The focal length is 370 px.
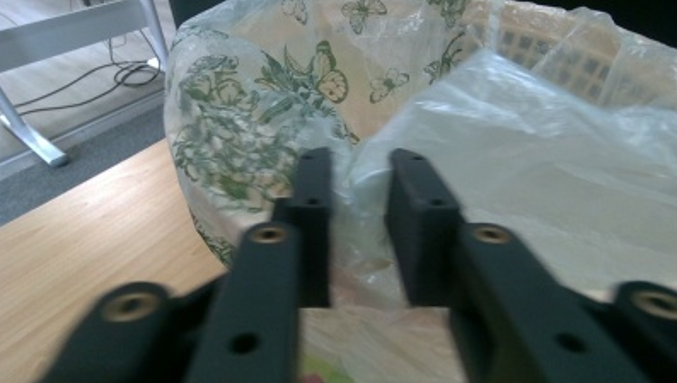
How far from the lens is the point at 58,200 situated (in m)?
0.462

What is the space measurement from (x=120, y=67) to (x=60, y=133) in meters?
0.628

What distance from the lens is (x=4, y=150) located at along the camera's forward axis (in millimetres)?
1463

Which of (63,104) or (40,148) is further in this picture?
(63,104)

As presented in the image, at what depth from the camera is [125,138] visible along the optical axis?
157.3cm

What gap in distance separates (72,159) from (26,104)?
0.569 metres

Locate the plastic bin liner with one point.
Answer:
[522, 157]

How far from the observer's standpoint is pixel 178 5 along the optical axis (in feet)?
6.284

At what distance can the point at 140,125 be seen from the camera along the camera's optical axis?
5.418ft

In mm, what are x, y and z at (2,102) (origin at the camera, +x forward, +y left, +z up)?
(1453, 1331, 352)

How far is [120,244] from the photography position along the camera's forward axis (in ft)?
1.371

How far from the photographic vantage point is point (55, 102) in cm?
175.3

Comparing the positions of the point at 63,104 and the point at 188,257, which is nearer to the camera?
the point at 188,257

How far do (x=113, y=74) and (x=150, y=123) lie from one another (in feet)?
1.924

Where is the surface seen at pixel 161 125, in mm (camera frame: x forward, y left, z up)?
(1653, 796, 299)

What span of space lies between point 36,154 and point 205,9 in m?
1.007

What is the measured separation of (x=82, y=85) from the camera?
6.147 feet

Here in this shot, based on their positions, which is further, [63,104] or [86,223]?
[63,104]
